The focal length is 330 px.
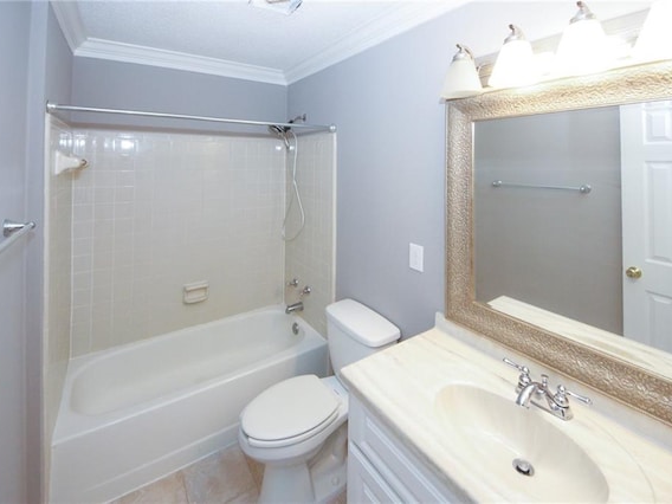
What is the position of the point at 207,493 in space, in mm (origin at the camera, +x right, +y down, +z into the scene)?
(-627, 1185, 1608)

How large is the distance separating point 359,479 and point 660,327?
0.97m

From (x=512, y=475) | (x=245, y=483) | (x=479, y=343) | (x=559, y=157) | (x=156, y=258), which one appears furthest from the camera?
(x=156, y=258)

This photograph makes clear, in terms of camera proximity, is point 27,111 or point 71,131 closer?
point 27,111

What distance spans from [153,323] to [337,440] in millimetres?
1500

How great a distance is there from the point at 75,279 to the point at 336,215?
1.66 meters

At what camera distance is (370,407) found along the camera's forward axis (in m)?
0.95

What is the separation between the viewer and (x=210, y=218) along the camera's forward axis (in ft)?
7.92

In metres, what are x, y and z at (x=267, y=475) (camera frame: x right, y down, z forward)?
(-0.31, 1.02, 1.50)

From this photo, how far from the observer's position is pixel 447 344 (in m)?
1.26

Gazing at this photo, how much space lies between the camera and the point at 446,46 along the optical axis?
4.20ft

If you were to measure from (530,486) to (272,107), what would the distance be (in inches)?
102

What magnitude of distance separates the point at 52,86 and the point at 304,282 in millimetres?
1709

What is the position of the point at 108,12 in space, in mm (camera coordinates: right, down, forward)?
(-1072, -1130, 1557)

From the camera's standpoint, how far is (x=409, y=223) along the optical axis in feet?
4.97

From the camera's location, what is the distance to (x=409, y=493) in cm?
86

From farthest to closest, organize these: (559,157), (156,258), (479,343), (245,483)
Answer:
(156,258) → (245,483) → (479,343) → (559,157)

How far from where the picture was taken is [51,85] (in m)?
1.40

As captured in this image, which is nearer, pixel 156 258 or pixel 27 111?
pixel 27 111

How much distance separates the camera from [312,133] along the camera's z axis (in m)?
2.21

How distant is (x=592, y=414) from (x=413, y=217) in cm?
93

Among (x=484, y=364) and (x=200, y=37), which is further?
(x=200, y=37)

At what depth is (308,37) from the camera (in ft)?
5.86
